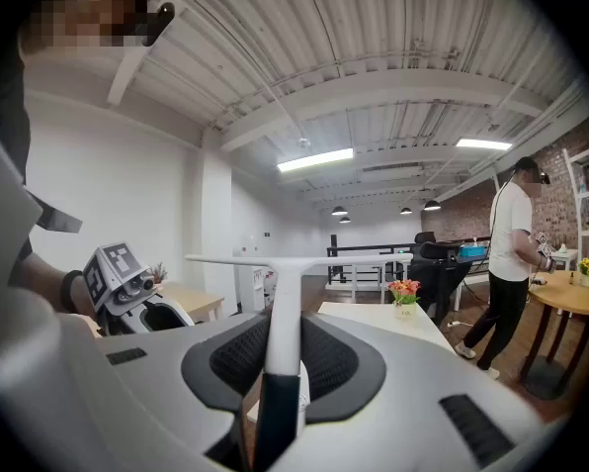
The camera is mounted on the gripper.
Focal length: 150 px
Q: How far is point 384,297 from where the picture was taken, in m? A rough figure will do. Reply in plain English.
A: The z-distance from the camera to point 384,297 is 2.4 meters.
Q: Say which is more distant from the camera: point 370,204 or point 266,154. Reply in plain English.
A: Given point 370,204 and point 266,154, the farther one from the lens is point 370,204.
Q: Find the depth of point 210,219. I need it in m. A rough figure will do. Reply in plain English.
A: The camera's distance to point 210,219 comes out to 1.8 meters.
